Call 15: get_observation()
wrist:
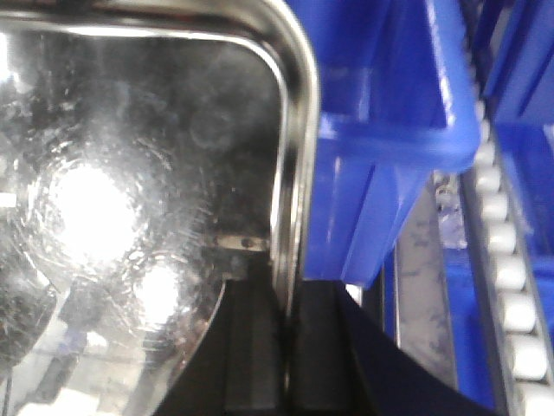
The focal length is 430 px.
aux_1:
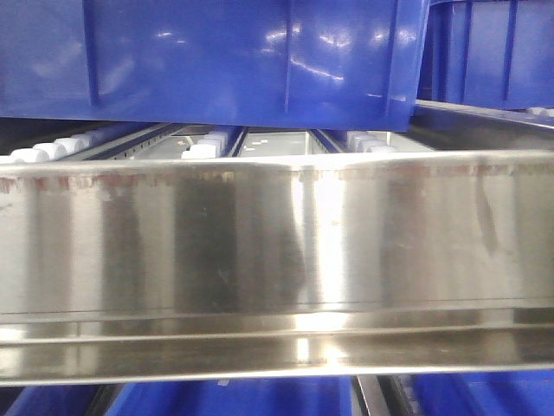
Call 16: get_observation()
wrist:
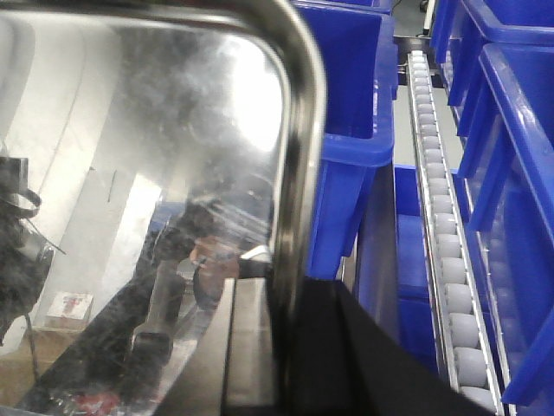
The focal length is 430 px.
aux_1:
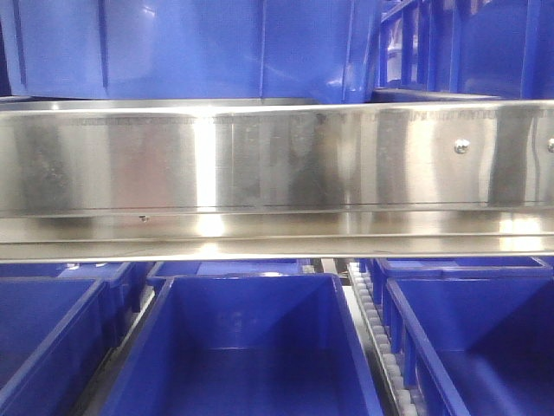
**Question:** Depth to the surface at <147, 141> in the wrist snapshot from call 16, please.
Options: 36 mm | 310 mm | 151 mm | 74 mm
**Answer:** 151 mm

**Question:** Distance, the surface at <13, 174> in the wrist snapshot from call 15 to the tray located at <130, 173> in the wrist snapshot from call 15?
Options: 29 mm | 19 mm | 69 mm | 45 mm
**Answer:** 45 mm

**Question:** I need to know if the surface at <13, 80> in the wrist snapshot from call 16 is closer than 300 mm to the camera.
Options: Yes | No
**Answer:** Yes

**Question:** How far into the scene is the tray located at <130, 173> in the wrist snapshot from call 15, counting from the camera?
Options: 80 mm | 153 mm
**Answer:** 153 mm

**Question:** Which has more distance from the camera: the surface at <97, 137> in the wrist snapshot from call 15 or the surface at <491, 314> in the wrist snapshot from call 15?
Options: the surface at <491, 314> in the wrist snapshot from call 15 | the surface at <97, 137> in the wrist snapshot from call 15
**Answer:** the surface at <491, 314> in the wrist snapshot from call 15

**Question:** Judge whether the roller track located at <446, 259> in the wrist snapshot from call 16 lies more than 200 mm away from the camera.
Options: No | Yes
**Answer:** Yes

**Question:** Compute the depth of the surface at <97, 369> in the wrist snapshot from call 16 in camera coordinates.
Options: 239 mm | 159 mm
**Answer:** 159 mm

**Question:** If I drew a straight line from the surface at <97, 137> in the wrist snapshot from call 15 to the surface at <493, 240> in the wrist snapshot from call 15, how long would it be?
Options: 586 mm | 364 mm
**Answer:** 364 mm

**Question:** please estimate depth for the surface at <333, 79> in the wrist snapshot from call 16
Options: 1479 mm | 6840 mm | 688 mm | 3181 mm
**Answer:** 688 mm

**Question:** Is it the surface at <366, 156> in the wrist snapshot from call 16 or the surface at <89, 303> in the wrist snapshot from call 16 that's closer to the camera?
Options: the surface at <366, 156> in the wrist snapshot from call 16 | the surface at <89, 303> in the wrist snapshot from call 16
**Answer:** the surface at <89, 303> in the wrist snapshot from call 16

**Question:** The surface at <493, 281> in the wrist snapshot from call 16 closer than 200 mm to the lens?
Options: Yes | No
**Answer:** No

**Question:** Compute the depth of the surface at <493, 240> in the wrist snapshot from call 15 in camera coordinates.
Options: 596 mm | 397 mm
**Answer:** 397 mm

